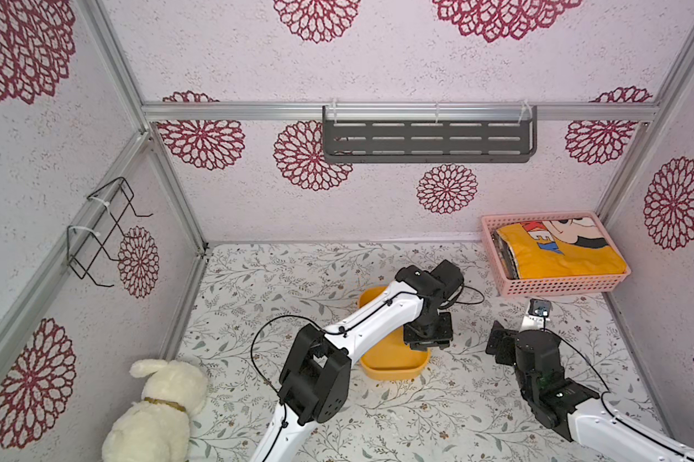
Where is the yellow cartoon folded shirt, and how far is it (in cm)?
(555, 248), 112.1 cm
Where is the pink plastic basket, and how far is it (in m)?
(507, 286), 1.070 m
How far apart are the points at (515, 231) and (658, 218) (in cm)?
33.5
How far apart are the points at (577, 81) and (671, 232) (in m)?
0.410
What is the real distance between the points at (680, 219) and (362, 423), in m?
0.844
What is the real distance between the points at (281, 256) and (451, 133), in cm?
59.0
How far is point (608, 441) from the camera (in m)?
0.553
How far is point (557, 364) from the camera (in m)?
0.656
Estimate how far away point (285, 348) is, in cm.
101.5
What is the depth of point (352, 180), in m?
1.127
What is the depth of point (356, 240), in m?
1.264
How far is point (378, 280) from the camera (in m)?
1.156
